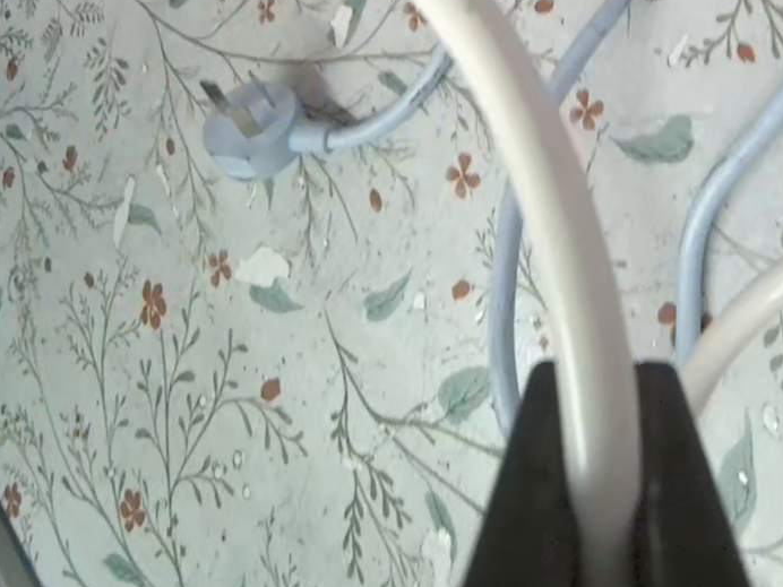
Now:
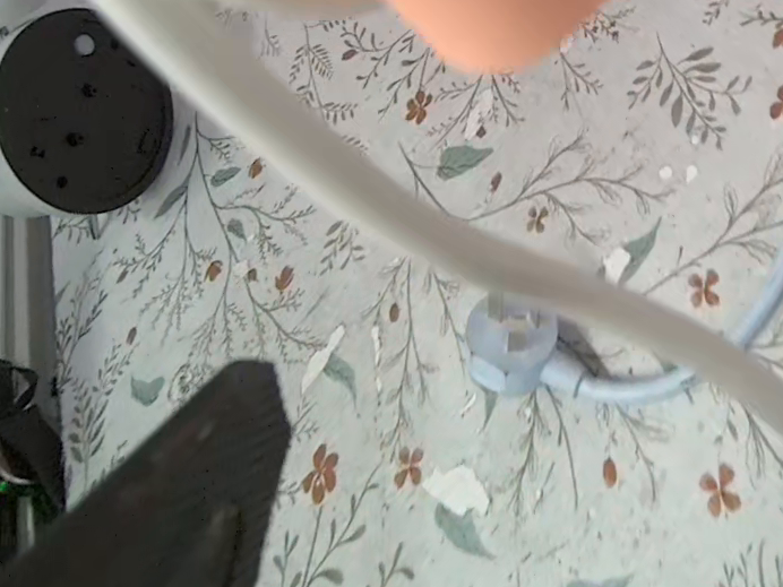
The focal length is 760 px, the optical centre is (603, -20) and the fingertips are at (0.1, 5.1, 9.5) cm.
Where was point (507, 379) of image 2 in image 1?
[252, 163]
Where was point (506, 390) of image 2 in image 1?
[263, 171]
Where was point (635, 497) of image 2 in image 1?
[399, 210]
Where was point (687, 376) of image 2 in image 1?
[416, 92]
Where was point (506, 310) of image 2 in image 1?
[235, 105]
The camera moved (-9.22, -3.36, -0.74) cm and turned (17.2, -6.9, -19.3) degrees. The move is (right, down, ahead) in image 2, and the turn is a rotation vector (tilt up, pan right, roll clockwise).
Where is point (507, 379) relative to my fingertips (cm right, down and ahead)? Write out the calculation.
In image 1: (252, 163)
Lens distortion: small
Corrected for the turn = (252, 163) rotated by (-17.2, 6.9, 19.3) degrees = (248, 284)
Shift in x = 248 - 507 = -259 px
Pixels from centre = 248 - 603 = -355 px
Depth = (focal length * move right - pixels from centre * move ahead) / shift = (760 * (-9.22) - (-355) * (-0.74)) / (-259) = (-7007.2 - 262.7) / (-259) = -7269.9 / (-259) = 28.1 cm
Right of the camera ≈ -3.6 cm
Down from the camera ≈ 13.8 cm
Offset = (right, down, depth) - fingertips = (-3.6, 13.8, 28.1) - (0.1, 5.1, 9.5) = (-3.7, 8.7, 18.6) cm
Between the fingers? no
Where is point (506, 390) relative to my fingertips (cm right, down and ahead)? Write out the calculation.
In image 1: (263, 171)
Lens distortion: small
Corrected for the turn = (263, 171) rotated by (-17.2, 6.9, 19.3) degrees = (254, 297)
Shift in x = 254 - 506 = -252 px
Pixels from centre = 254 - 603 = -349 px
Depth = (focal length * move right - pixels from centre * move ahead) / shift = (760 * (-9.22) - (-349) * (-0.74)) / (-252) = (-7007.2 - 258.26) / (-252) = -7265.46 / (-252) = 28.8 cm
Right of the camera ≈ -3.7 cm
Down from the camera ≈ 14.6 cm
Offset = (right, down, depth) - fingertips = (-3.7, 14.6, 28.8) - (0.1, 5.1, 9.5) = (-3.8, 9.5, 19.3) cm
Between the fingers? no
